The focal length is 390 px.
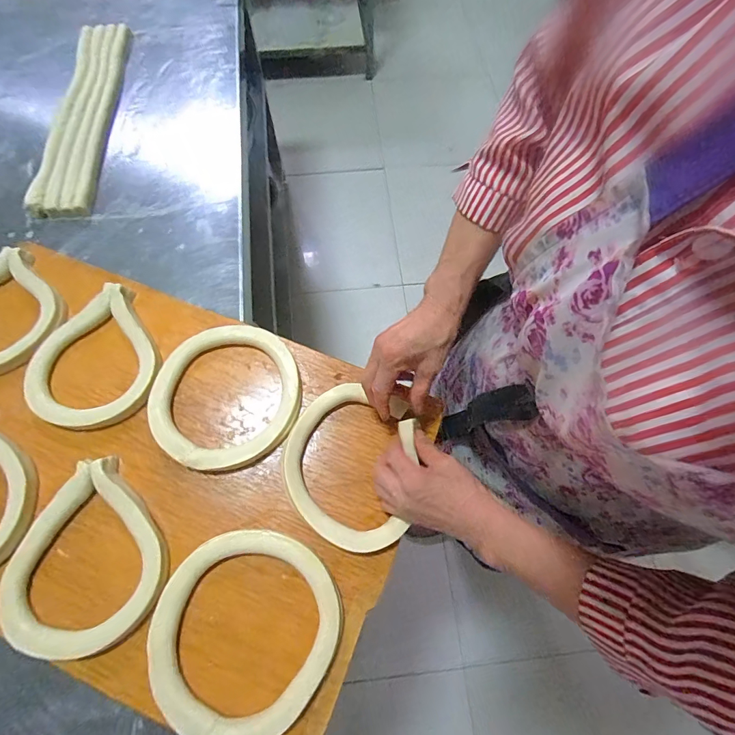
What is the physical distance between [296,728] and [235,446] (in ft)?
0.896

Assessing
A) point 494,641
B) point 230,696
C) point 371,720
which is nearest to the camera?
point 230,696

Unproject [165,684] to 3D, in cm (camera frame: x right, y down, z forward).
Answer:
(-18.7, 29.4, 36.2)

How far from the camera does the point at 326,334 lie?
152.5 centimetres

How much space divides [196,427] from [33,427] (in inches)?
7.42

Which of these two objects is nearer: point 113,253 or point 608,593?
point 608,593

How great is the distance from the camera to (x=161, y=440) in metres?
0.443

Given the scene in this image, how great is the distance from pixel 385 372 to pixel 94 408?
1.160 feet

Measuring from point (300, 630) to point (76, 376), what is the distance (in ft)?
1.309

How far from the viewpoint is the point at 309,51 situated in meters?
1.946

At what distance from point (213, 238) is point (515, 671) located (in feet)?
4.293

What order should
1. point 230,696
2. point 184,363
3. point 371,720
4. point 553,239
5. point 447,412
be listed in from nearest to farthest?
point 553,239
point 230,696
point 184,363
point 447,412
point 371,720

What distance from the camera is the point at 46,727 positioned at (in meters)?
0.370

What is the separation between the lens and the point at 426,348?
15.46 inches

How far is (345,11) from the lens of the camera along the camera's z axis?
2.038 meters

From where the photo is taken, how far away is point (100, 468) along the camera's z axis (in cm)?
42.9

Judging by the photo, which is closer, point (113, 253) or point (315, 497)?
point (315, 497)

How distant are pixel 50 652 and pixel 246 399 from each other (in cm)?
29.9

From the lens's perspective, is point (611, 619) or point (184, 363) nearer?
point (611, 619)

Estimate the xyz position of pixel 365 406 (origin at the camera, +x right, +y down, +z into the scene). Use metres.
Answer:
(-0.002, 0.047, 0.480)

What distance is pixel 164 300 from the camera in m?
0.541

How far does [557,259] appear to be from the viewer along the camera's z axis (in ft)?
0.716

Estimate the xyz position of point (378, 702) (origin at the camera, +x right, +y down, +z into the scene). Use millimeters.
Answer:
(29, 875, 1018)
